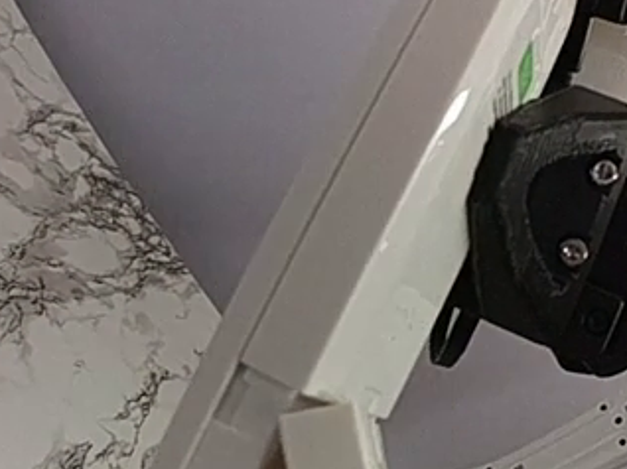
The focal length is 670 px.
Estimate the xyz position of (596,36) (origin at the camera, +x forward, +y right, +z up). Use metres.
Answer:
(0.172, 0.079, 0.057)

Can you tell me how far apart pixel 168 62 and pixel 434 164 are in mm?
706

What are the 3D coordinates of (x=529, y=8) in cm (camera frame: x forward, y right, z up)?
(9.6, 3.3, 3.5)

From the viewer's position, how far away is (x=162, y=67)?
0.742m

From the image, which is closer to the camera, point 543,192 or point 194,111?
point 543,192

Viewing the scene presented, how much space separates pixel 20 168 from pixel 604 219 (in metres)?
0.523

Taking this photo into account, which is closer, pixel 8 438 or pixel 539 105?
pixel 539 105

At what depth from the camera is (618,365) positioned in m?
0.173

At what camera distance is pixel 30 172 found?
1.853 ft

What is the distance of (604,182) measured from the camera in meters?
0.150

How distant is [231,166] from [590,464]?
48.7 centimetres

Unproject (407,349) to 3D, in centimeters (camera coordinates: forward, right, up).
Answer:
(11.1, 1.6, -2.0)

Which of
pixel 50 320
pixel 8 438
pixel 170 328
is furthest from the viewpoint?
pixel 170 328

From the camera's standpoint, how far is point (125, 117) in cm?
76.0

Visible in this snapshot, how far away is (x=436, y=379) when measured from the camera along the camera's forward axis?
74.8cm

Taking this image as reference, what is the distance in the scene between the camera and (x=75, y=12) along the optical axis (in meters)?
0.752

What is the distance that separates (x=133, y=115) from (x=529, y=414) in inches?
22.95

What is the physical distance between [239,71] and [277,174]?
0.122m

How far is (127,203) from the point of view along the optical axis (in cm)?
68.8

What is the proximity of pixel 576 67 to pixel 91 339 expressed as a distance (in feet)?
1.439

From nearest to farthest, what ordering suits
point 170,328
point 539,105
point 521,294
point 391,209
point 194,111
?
point 391,209 → point 539,105 → point 521,294 → point 170,328 → point 194,111

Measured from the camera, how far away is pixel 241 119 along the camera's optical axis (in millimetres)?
734
